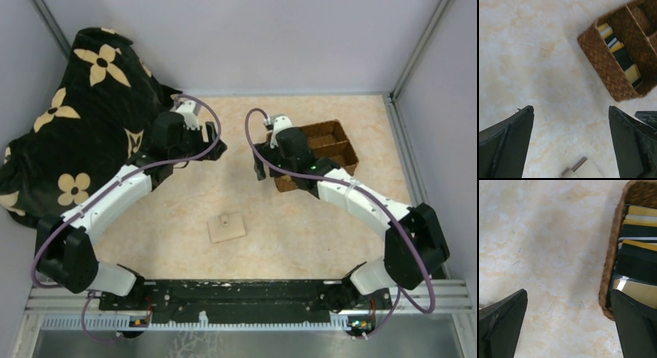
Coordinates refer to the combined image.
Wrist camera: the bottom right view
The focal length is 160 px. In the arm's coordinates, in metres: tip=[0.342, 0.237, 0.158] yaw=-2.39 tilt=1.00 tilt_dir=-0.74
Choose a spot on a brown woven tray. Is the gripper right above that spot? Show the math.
Brown woven tray: pixel (609, 272)
Going straight down, the gripper lands at: (580, 291)
Offset right in the picture ≈ 0.042 m
Offset up in the picture ≈ 0.023 m
Picture right, in the arm's axes = (cos(yaw), sin(yaw)) = (cos(-2.39), sin(-2.39)) = (-0.731, -0.683)
Picture up, in the arm's axes = (-sin(yaw), cos(yaw)) = (0.683, -0.731)
Move = offset right · picture right + offset up · picture up = 0.042 · (-0.731, -0.683) + 0.023 · (0.683, -0.731) = (-0.015, -0.045) m
New position = tip + move = (0.342, 0.237) + (-0.015, -0.045) = (0.327, 0.192) m
Distance to move = √((-0.015)² + (-0.045)²) = 0.047 m
Lined up (within 0.02 m)? 0.047 ≥ 0.02, so no
